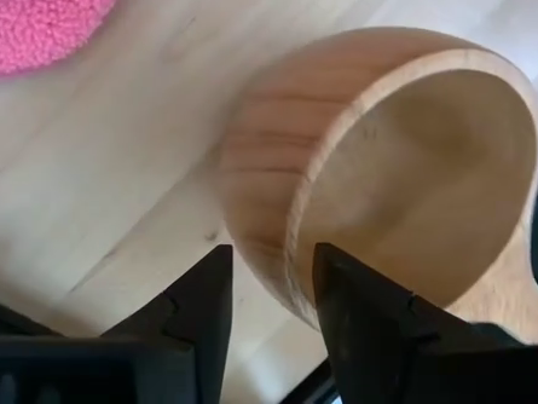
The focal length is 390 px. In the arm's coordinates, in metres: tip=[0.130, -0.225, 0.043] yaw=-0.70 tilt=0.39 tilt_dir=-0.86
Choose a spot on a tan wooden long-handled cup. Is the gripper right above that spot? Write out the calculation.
Tan wooden long-handled cup: at (385, 148)
Spot straight below the gripper: (264, 258)
Offset right in the image ≈ 0.064 m
Offset up in the image ≈ 0.017 m
Image right, in the arm's axes = (cos(yaw), sin(yaw)) = (cos(-0.70), sin(-0.70)) = (0.765, -0.644)
Image up, in the arm's axes = (-sin(yaw), cos(yaw)) = (0.644, 0.765)
Move = offset right · image right + offset up · image up = 0.064 · (0.765, -0.644) + 0.017 · (0.644, 0.765) = (0.060, -0.028) m
New position = tip + move = (0.130, -0.225) + (0.060, -0.028) = (0.190, -0.253) m
Length of the move = √(0.060² + (-0.028)²) = 0.066 m
Lined up (within 0.02 m)? 0.066 ≥ 0.02, so no
